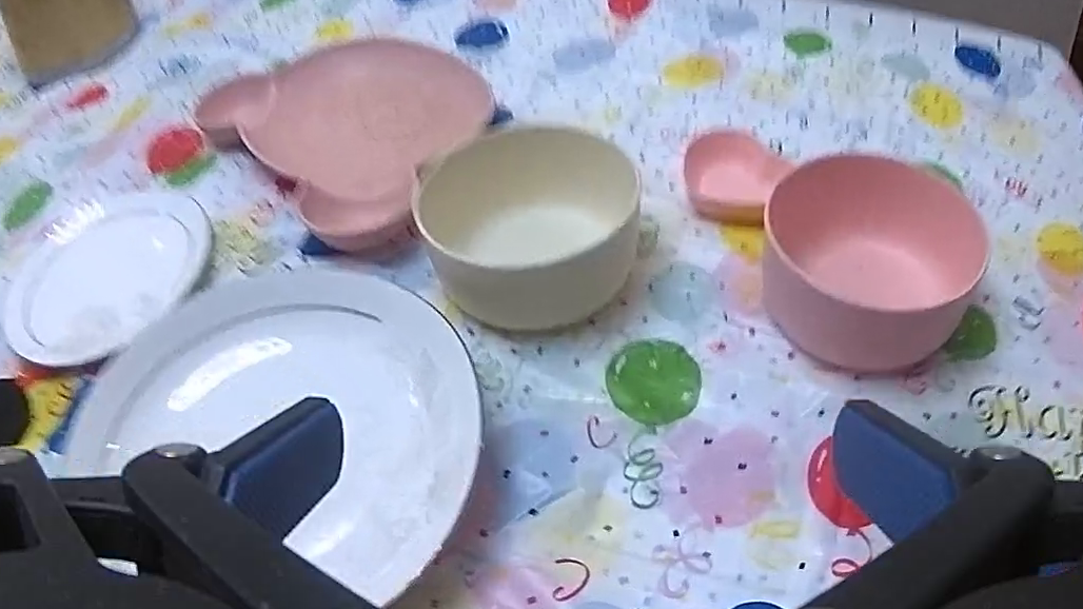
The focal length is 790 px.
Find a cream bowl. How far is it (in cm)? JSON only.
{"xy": [529, 215], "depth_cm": 44.1}
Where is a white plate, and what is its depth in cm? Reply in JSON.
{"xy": [113, 262], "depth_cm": 43.9}
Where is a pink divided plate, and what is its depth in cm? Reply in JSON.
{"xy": [347, 120], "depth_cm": 54.3}
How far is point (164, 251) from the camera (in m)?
0.444
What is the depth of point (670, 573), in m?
0.288
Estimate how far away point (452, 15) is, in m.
0.660
